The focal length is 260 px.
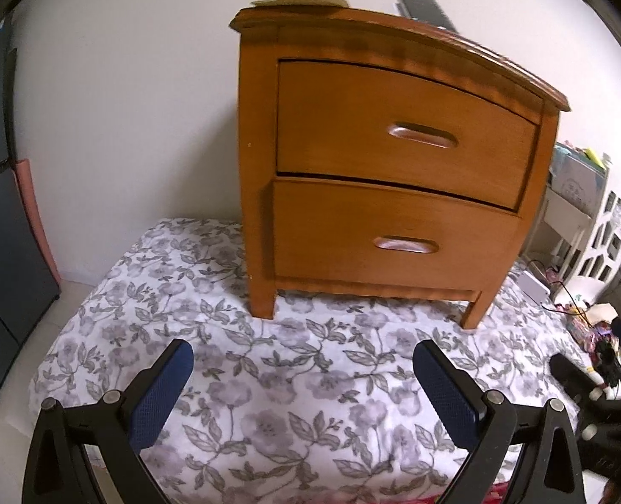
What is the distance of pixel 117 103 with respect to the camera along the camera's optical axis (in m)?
0.582

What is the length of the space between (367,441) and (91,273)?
1.420 metres

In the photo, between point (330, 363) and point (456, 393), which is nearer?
point (456, 393)

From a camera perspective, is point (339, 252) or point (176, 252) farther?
point (176, 252)

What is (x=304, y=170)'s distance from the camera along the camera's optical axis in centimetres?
32.7

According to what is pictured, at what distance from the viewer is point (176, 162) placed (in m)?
0.703

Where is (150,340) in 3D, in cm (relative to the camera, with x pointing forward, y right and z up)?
(39.3, -29.4, -15.9)

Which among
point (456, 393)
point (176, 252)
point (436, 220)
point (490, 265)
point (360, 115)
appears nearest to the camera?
point (456, 393)

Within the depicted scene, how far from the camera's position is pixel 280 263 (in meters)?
0.380

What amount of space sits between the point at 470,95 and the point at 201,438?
588mm

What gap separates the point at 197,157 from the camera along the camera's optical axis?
69.5cm

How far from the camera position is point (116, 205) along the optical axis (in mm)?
790

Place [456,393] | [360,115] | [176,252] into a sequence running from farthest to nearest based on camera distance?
1. [176,252]
2. [360,115]
3. [456,393]

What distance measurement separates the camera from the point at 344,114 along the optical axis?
0.284m

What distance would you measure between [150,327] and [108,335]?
4.00 inches

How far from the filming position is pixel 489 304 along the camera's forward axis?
0.425 metres

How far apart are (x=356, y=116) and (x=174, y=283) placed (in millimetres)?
493

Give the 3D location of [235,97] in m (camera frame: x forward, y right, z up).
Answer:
(0.597, -0.198, 0.424)

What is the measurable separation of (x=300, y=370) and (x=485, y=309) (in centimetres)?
38.3

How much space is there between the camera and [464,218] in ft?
1.048

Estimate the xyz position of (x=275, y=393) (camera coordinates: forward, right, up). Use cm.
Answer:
(34.6, -5.1, -21.1)

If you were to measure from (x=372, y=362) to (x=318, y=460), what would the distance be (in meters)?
0.189

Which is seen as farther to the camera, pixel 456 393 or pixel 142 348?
pixel 142 348
